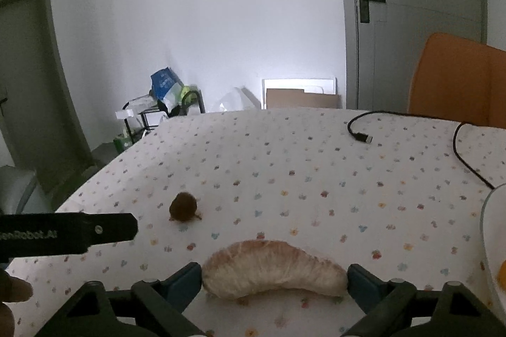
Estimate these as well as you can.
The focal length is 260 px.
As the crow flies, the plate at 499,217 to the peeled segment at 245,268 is 19 cm.
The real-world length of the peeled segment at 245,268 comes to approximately 7 cm.
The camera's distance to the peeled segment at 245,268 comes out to 13 cm.
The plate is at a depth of 14 cm.
